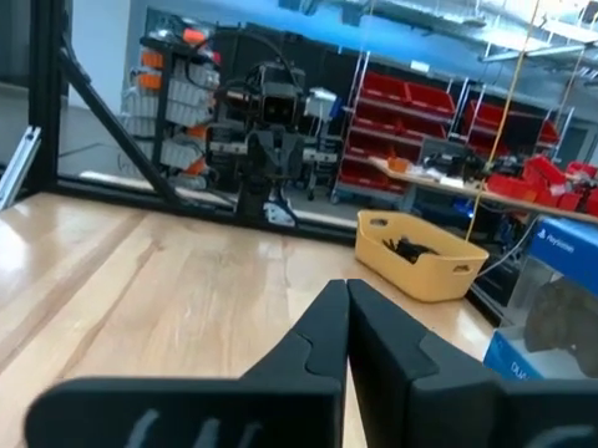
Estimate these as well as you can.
Q1. Work out how far the spot at pixel column 380, row 144 is from the spot at pixel column 293, row 225. (in meters) Reply in plain English.
A1. The distance from the spot at pixel column 380, row 144 to the spot at pixel column 293, row 225 is 3.87 m.

Q2. Give me the range from the camera to the spot at pixel column 65, row 315. (in meters) Reply in plain English.
A2. In camera coordinates, the spot at pixel column 65, row 315 has a depth of 0.38 m.

Q3. For this image, determine the depth of the spot at pixel column 94, row 136. (in meters) Reply in plain English.
A3. From where the picture was taken, the spot at pixel column 94, row 136 is about 4.41 m away.

Q4. Estimate the distance between the camera and the spot at pixel column 380, row 144. (in meters) Reply in plain English.
A4. The camera's distance to the spot at pixel column 380, row 144 comes out to 4.39 m.

Q5. Depth of the spot at pixel column 498, row 215 minus depth of the spot at pixel column 293, row 225 in meters? Reply in plain English.
A5. The front-to-back separation from the spot at pixel column 293, row 225 back to the spot at pixel column 498, row 215 is 3.22 m.

Q6. Relative to the camera, is the spot at pixel column 351, row 31 farther off than the spot at pixel column 421, row 330?
A6. yep

Q7. Give me the direct distance from the spot at pixel column 498, row 215 to the spot at pixel column 421, row 330. (in meters) Reply in plain English.
A7. The 3D distance between the spot at pixel column 498, row 215 and the spot at pixel column 421, row 330 comes to 4.35 m.

Q8. Measure the spot at pixel column 65, row 315 to the spot at pixel column 94, row 136, straight line. (in meters) Reply in plain English.
A8. The distance separating the spot at pixel column 65, row 315 and the spot at pixel column 94, row 136 is roughly 4.64 m.

